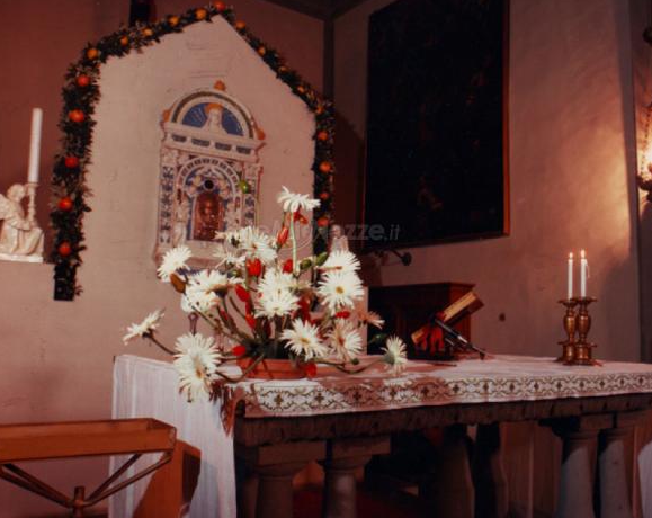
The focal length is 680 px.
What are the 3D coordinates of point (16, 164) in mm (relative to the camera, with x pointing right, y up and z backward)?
(-2947, 895, -6391)

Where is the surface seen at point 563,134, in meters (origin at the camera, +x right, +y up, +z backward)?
(1.97, 1.03, -5.61)

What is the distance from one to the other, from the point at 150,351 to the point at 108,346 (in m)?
0.35

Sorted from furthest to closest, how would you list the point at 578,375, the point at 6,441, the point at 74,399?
the point at 74,399, the point at 578,375, the point at 6,441

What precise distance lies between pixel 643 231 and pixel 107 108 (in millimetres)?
3828

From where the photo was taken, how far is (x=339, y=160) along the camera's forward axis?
27.7ft

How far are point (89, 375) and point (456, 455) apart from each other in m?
2.59

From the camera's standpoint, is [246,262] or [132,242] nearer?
[246,262]

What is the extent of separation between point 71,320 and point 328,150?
251cm

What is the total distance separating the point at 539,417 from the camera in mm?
2579

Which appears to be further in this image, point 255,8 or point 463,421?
point 255,8

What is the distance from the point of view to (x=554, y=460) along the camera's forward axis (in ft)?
11.5

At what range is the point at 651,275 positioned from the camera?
448 centimetres

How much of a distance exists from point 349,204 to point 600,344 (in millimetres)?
3862

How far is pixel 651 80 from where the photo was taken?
15.3 feet

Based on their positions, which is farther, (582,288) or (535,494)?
(535,494)

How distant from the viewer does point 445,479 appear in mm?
3114

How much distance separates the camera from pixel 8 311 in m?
4.24

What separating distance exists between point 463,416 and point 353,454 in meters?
0.44

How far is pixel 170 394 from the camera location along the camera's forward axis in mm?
2559

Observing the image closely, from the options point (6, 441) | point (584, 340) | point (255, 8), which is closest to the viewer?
point (6, 441)

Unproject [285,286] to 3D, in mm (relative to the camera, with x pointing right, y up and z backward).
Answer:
(-123, -83, -2059)

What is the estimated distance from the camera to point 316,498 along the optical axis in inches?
191
